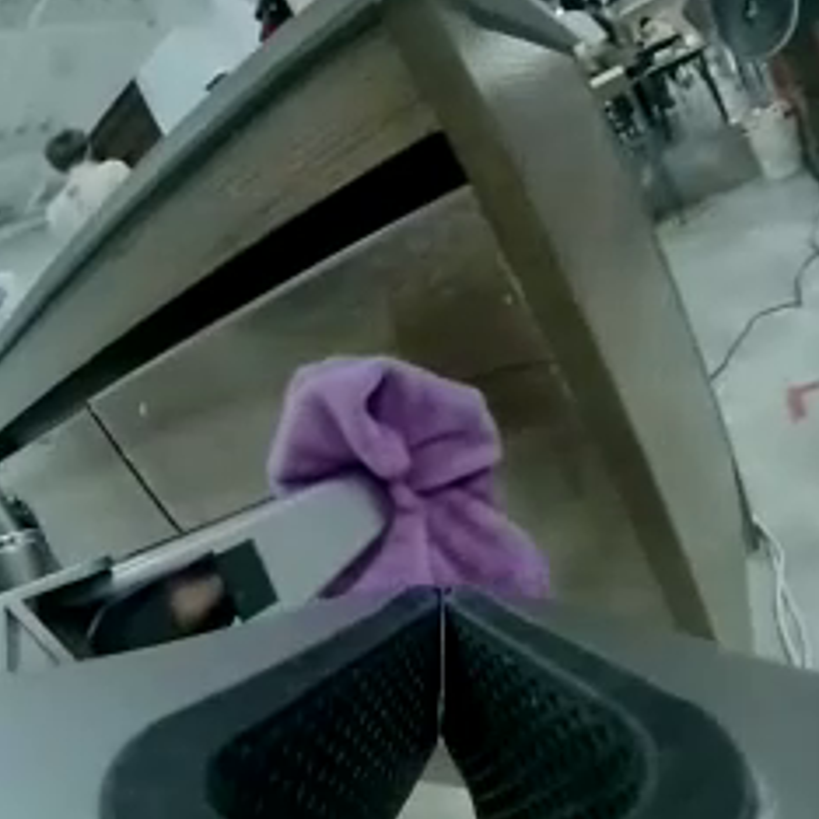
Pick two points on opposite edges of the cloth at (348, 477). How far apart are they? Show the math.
Real span ≈ 8.6 cm
Edge pixels: (267, 477), (495, 477)
Apparent span = 495 − 267 = 228 px
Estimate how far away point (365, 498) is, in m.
0.178
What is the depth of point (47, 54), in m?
2.908
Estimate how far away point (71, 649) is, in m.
0.095
